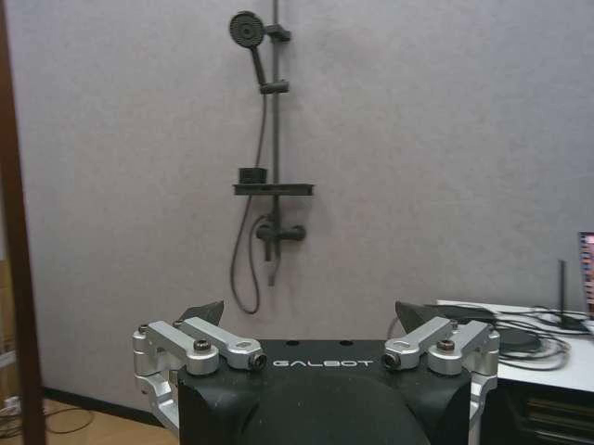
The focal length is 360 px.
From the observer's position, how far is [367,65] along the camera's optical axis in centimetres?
126.4

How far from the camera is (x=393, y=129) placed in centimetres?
125.7

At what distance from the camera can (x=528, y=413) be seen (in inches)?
30.04

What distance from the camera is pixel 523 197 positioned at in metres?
1.148

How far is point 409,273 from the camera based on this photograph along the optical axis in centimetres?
128.7

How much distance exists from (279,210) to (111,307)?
102.8 centimetres

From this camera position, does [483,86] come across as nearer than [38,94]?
Yes

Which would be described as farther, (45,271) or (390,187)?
(45,271)

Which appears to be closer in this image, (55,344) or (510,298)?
(510,298)

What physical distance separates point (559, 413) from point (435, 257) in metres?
0.586

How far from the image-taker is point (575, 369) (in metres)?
0.738

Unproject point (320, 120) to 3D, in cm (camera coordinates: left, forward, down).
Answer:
(-10.2, 133.8, -38.9)

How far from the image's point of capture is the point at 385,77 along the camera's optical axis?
1.248 meters

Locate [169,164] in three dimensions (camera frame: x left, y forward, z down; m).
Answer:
(0.535, 1.573, -0.265)

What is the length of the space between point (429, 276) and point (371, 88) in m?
0.689

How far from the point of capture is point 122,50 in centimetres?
159.9

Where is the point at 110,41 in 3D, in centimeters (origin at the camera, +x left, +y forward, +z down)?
(81.6, 161.5, -82.8)

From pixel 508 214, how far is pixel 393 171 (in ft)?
1.273

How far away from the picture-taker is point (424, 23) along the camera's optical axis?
119.2 centimetres

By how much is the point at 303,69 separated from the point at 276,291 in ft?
2.815

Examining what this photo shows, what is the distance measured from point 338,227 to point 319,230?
72 mm
